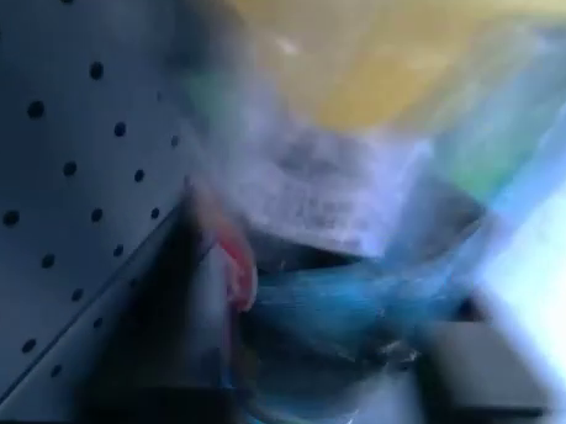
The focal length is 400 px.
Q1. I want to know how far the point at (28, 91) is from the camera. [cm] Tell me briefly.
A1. Close to 10.6 cm.

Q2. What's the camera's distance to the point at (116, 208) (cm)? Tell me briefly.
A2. Close to 15.4 cm.

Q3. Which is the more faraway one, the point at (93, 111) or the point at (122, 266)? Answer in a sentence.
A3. The farther one is the point at (122, 266).

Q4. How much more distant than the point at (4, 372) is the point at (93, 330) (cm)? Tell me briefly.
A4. Roughly 3.7 cm farther from the camera.

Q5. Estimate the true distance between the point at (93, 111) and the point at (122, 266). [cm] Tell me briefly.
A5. ~7.2 cm

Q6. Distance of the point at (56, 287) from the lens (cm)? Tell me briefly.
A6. Approximately 14.1 cm.

